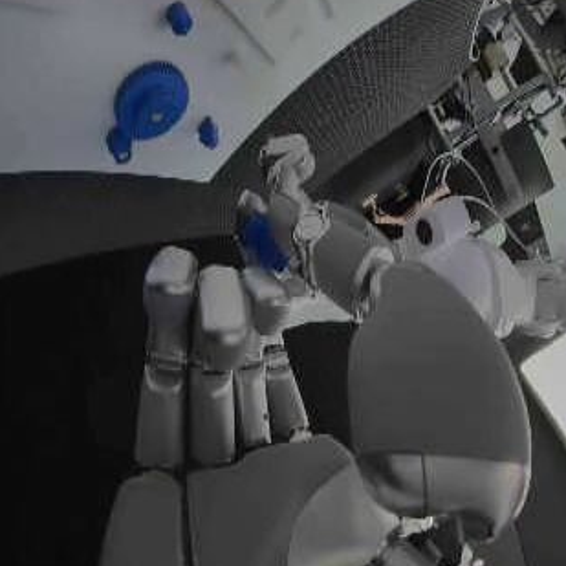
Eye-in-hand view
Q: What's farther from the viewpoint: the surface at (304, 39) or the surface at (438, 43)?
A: The surface at (438, 43), I'd say.
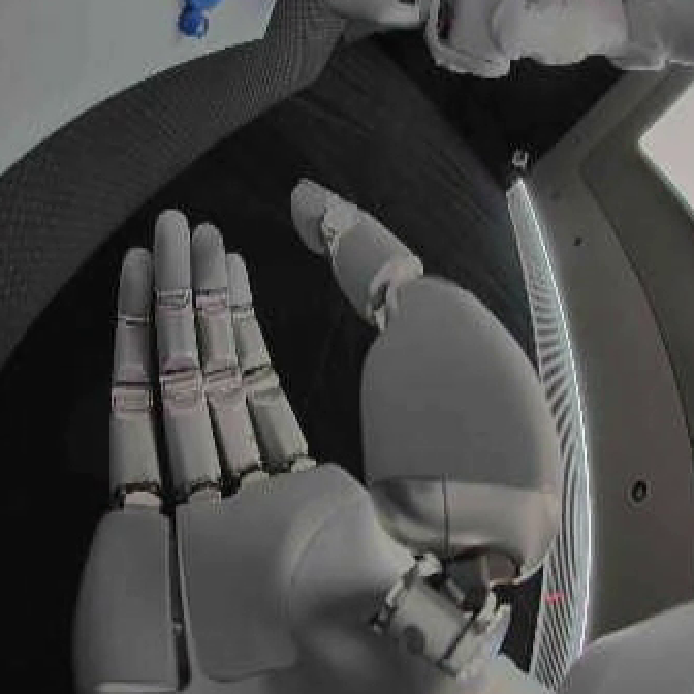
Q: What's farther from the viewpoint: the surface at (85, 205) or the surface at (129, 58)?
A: The surface at (85, 205), I'd say.
